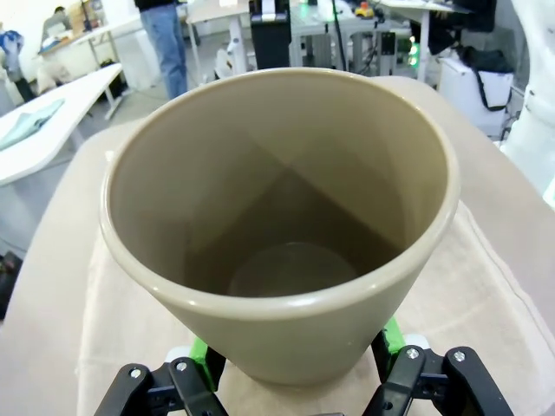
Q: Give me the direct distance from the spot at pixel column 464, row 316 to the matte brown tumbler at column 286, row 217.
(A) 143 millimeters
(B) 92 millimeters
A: (A)
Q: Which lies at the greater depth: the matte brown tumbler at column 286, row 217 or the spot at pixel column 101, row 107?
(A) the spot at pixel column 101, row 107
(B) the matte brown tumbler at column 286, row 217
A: (A)
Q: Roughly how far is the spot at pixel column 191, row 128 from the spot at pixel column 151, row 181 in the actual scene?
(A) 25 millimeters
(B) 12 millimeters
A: (A)
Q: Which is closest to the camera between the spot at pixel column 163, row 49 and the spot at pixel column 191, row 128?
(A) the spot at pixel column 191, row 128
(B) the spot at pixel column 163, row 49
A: (A)
